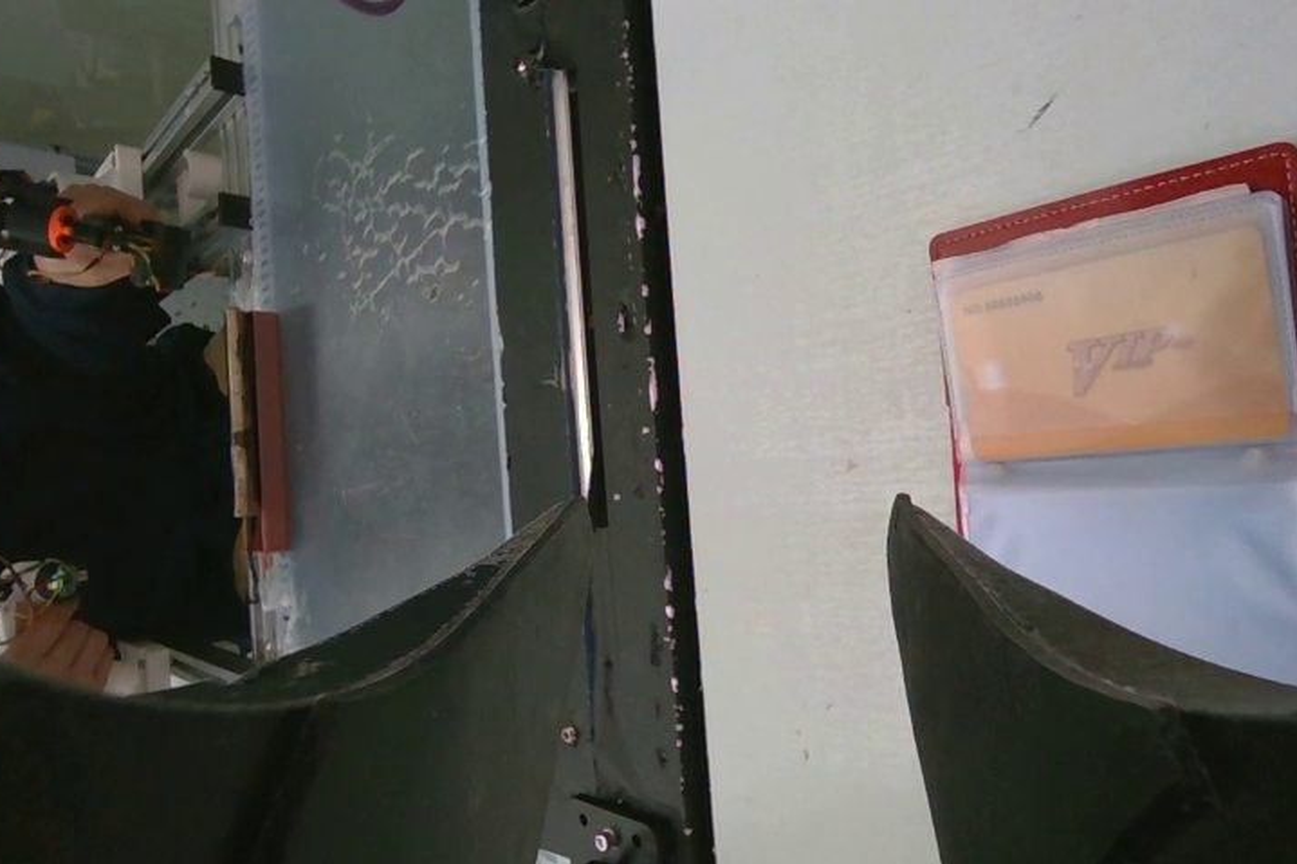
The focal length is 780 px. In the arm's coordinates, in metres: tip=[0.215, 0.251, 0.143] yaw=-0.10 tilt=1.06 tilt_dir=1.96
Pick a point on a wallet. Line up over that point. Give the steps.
Wallet: pixel (1149, 487)
Spot straight below the gripper: (995, 482)
Offset right in the image ≈ 0.045 m
Offset up in the image ≈ 0.001 m
Image right, in the arm's axes = (cos(yaw), sin(yaw)) = (cos(-0.10), sin(-0.10)) = (0.995, -0.100)
Image up, in the arm's axes = (-sin(yaw), cos(yaw)) = (0.100, 0.995)
Move = offset right × image right + offset up × image up = 0.045 × (0.995, -0.100) + 0.001 × (0.100, 0.995) = (0.045, -0.004) m
Target = tip + move = (0.215, 0.251) + (0.045, -0.004) = (0.260, 0.247) m
Distance to move = √(0.045² + (-0.004)²) = 0.045 m
Already lined up (within 0.02 m)? 0.045 ≥ 0.02, so no
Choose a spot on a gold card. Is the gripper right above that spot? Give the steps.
Gold card: pixel (1112, 350)
Spot straight below the gripper: (995, 482)
Offset right in the image ≈ 0.035 m
Offset up in the image ≈ 0.040 m
Image right, in the arm's axes = (cos(yaw), sin(yaw)) = (cos(-0.10), sin(-0.10)) = (0.995, -0.100)
Image up, in the arm's axes = (-sin(yaw), cos(yaw)) = (0.100, 0.995)
Move = offset right × image right + offset up × image up = 0.035 × (0.995, -0.100) + 0.040 × (0.100, 0.995) = (0.039, 0.036) m
Target = tip + move = (0.215, 0.251) + (0.039, 0.036) = (0.254, 0.287) m
Distance to move = √(0.039² + 0.036²) = 0.053 m
Lined up (within 0.02 m)? 0.053 ≥ 0.02, so no
